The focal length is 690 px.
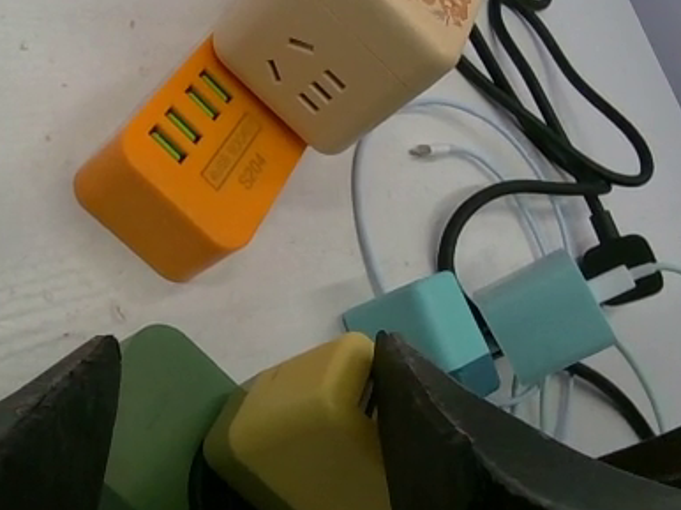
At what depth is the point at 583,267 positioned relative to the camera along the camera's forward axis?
397 mm

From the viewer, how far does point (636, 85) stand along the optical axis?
57.9 centimetres

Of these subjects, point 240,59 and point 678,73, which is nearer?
point 240,59

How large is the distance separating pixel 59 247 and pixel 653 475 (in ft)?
0.52

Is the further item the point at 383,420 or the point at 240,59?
the point at 240,59

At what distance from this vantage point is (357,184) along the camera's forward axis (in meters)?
0.29

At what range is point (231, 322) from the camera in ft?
0.74

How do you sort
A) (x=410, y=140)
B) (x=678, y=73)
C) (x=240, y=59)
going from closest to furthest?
(x=240, y=59) → (x=410, y=140) → (x=678, y=73)

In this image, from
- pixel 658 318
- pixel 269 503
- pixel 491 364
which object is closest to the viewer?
pixel 269 503

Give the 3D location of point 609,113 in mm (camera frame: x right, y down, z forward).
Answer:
(163, -86, 429)

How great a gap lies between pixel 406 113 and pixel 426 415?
0.824ft

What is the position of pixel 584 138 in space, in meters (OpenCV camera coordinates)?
(0.162, -0.078, 0.470)

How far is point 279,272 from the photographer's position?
0.807 feet

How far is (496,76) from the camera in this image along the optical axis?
388 millimetres

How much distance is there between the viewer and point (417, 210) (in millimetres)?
314

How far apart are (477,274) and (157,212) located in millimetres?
182

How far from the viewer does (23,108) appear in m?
0.20

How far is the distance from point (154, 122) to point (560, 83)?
35.7cm

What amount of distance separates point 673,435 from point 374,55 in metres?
0.12

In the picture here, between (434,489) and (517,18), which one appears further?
(517,18)

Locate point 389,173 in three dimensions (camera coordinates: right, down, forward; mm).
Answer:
(21, -36, 310)

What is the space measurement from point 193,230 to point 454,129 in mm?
204

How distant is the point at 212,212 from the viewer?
194mm
